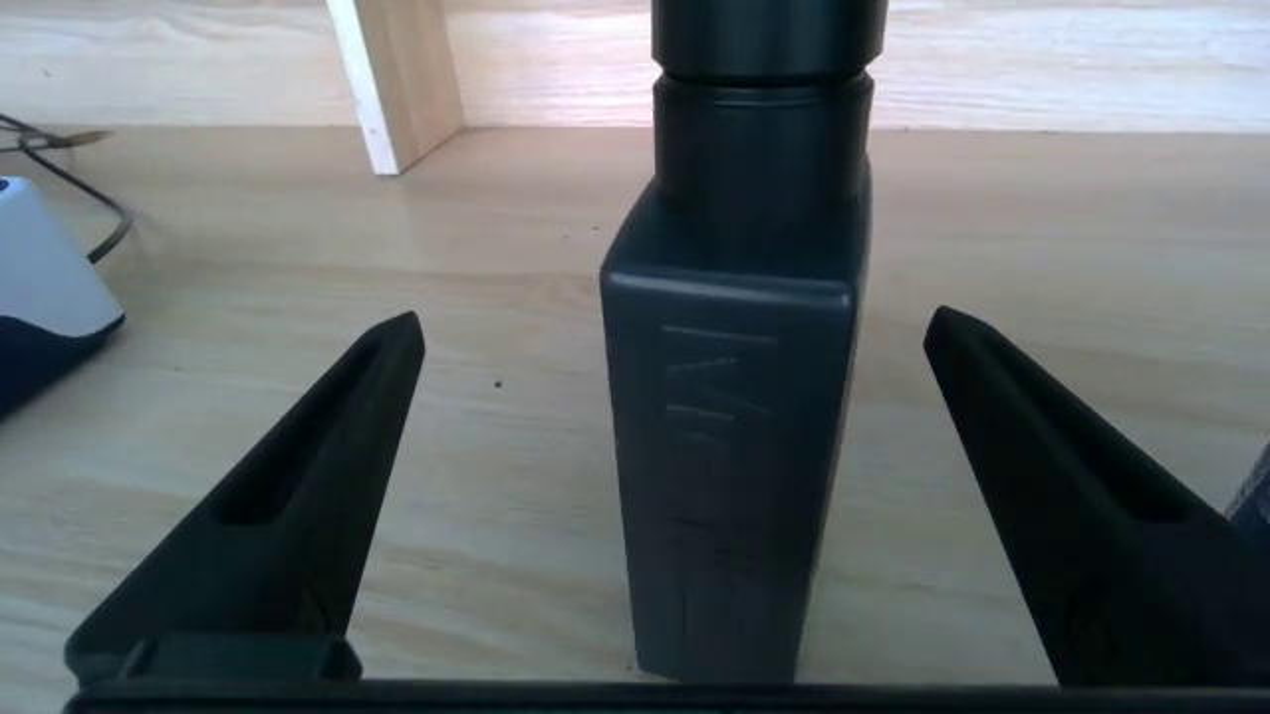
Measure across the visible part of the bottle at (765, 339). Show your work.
True size ≈ 3.1 cm
Edges: (603, 326), (856, 347)
Size in the image = √((856 - 603)² + (347 - 326)²) = 254 px
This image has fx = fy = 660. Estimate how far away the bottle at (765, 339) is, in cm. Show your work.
Distance from the camera = focal length × true size / size in the image = 660 × 3.1 / 254 = 8.1 cm
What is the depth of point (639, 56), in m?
0.426
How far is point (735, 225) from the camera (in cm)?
8.2
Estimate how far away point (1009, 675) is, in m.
0.138
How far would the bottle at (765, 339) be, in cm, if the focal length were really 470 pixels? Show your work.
Distance from the camera = focal length × true size / size in the image = 470 × 3.1 / 254 = 5.7 cm
